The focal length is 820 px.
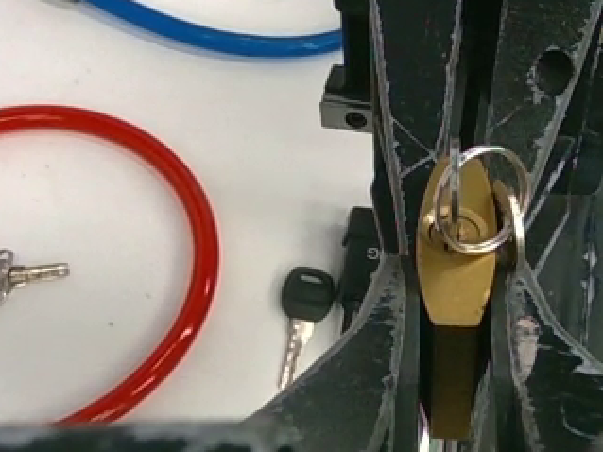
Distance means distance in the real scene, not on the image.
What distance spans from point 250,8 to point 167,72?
6.9cm

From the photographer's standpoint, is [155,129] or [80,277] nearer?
[80,277]

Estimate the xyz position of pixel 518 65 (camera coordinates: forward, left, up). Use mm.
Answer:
(154, -42, 31)

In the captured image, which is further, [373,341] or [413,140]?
[413,140]

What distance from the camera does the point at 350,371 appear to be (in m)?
0.093

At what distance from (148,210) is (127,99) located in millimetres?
69

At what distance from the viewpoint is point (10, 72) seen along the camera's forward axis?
0.466 metres

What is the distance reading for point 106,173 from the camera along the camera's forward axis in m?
0.448

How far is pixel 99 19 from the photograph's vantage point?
1.603 ft

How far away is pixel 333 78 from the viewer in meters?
0.224

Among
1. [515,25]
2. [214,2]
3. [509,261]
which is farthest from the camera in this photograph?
[214,2]

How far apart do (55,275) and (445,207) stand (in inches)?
12.65

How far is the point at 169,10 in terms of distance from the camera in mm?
498

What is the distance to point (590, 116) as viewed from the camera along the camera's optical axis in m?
0.188

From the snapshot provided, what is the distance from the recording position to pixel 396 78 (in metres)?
0.161

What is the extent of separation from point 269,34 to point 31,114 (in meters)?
0.140

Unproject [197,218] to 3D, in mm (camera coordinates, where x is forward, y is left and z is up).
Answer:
(434, 50, 5)

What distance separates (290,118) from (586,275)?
0.637ft

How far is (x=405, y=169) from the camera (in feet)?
0.540

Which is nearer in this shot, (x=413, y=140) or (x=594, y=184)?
(x=413, y=140)

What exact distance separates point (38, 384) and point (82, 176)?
0.106 metres

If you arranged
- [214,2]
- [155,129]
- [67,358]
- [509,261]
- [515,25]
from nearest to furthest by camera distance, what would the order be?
1. [509,261]
2. [515,25]
3. [67,358]
4. [155,129]
5. [214,2]

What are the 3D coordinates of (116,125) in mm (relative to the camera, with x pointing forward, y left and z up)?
(451, 94, 53)
